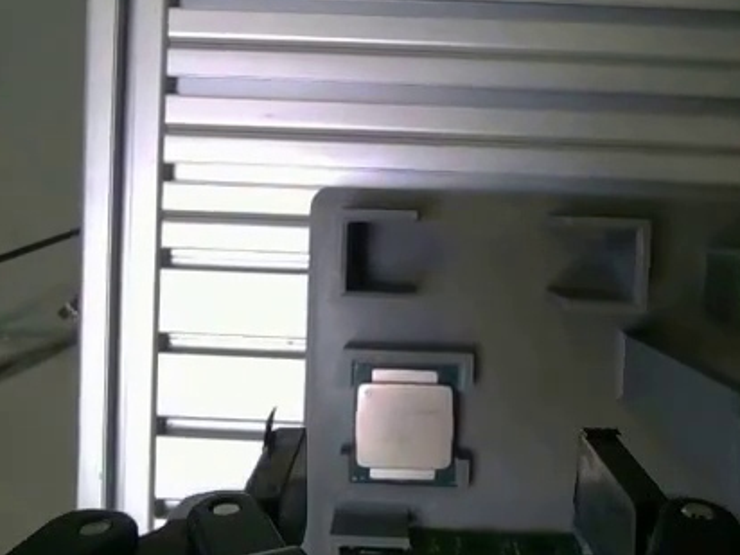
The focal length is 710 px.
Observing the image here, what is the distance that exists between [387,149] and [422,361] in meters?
0.10

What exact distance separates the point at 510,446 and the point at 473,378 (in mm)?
36

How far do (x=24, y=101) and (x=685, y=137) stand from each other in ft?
3.70

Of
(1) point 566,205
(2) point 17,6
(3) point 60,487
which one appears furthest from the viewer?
(3) point 60,487

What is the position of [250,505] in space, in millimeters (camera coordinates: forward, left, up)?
(114, 19, -36)

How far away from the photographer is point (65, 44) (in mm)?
1145

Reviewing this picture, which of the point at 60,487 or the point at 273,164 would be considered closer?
the point at 273,164

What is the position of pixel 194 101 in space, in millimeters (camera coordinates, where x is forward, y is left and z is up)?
(324, 81, 81)

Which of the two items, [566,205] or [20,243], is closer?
[566,205]

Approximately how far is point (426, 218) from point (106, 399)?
171mm

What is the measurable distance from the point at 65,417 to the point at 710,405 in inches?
46.39

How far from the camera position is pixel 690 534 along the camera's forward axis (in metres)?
0.10

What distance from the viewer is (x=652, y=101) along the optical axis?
31.6cm

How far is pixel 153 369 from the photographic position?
13.28 inches

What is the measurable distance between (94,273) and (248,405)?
0.09m

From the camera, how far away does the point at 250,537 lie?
0.338ft

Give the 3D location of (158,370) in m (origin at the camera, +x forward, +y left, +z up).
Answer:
(0.339, 0.099, -0.044)

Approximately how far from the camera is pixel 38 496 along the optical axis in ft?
4.03

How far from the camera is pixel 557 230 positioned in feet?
1.04

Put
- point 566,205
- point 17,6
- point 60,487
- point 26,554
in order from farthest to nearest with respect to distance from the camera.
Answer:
1. point 60,487
2. point 17,6
3. point 566,205
4. point 26,554

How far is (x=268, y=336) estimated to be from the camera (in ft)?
1.10

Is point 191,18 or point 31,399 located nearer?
point 191,18

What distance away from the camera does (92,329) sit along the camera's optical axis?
0.33 metres
